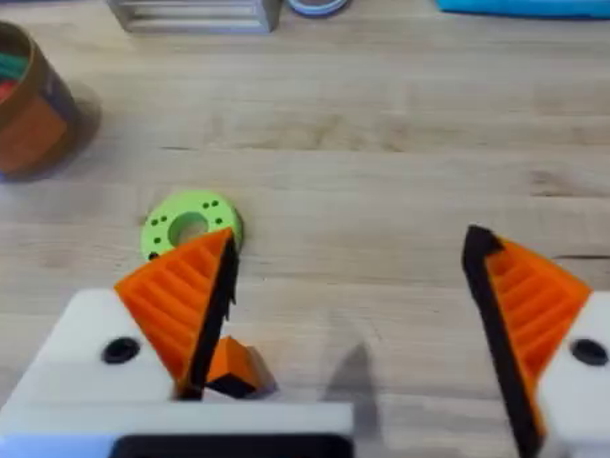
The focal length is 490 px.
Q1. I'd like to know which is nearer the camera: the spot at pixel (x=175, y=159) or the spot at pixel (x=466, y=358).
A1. The spot at pixel (x=466, y=358).

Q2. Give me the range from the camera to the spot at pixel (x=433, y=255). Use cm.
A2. 42.2cm.

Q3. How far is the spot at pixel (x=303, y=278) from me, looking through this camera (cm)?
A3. 43.2cm.

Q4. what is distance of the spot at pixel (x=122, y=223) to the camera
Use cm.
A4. 48.8cm.

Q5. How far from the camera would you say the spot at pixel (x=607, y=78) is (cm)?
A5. 46.9cm.

